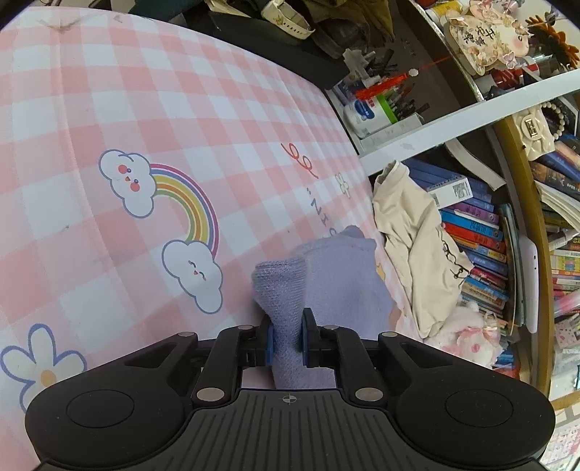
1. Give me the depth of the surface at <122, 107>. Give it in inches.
4.8 inches
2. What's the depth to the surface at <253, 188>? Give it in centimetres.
20.3 centimetres
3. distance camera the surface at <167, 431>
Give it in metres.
0.044 metres
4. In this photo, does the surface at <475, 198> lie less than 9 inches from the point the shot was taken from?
no
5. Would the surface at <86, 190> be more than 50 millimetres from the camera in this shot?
yes
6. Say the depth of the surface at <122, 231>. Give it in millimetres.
111 millimetres
